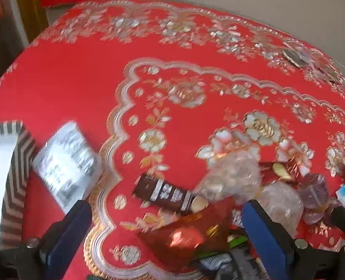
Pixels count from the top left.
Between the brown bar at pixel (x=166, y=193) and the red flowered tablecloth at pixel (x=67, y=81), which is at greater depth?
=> the red flowered tablecloth
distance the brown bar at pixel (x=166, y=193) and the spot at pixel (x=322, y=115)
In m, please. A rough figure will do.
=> 0.32 m
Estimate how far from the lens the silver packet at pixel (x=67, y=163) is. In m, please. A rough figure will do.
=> 0.15 m
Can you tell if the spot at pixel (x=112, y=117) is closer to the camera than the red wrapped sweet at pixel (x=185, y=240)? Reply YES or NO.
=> NO
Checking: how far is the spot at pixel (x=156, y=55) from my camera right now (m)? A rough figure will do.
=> 0.28 m
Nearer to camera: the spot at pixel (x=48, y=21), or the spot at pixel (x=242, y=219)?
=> the spot at pixel (x=242, y=219)
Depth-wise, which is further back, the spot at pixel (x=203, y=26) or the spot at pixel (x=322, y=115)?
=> the spot at pixel (x=203, y=26)
